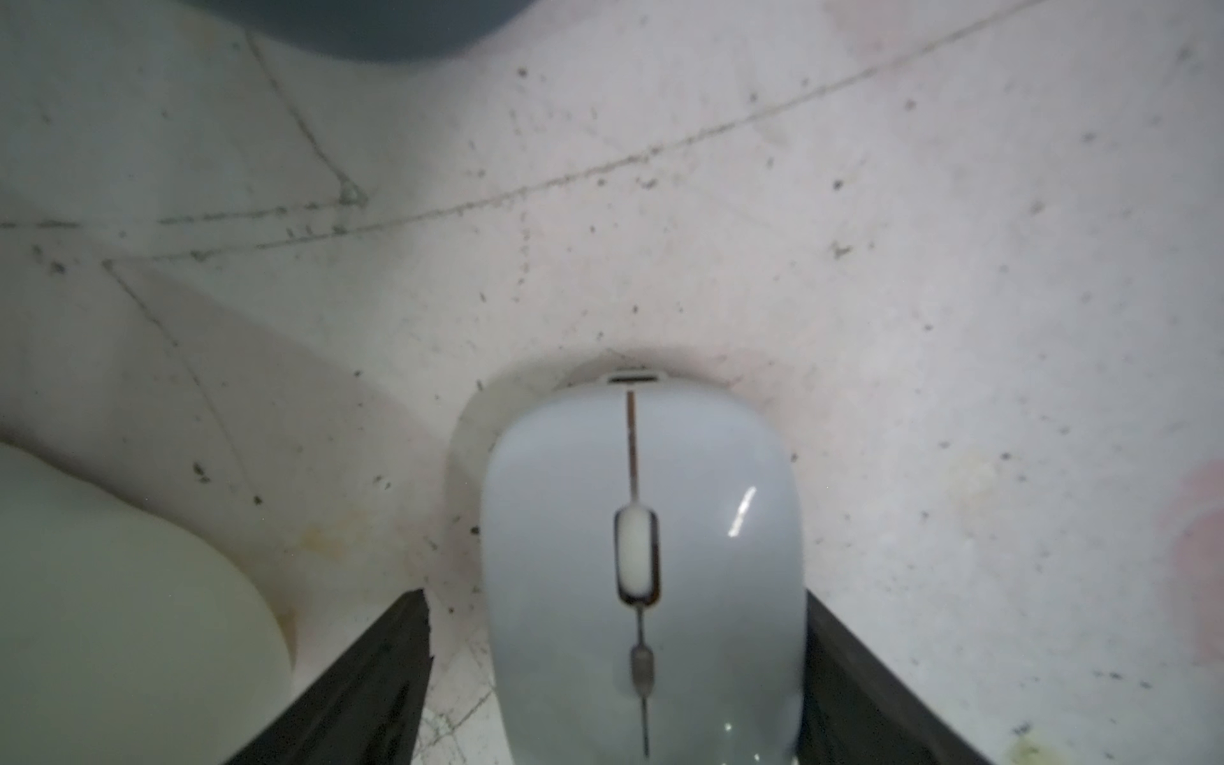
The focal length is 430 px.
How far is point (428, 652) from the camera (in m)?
0.094
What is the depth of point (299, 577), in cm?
10.4
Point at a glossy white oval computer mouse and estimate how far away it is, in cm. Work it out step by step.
Location: (648, 604)
Edges: (483, 568), (802, 568)
Span in pixels = 802 - 483 = 319 px
Actual span: about 5.4 cm
Depth = focal length * actual span / span in pixels = 430 * 5.4 / 319 = 7.3 cm
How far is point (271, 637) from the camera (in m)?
0.103
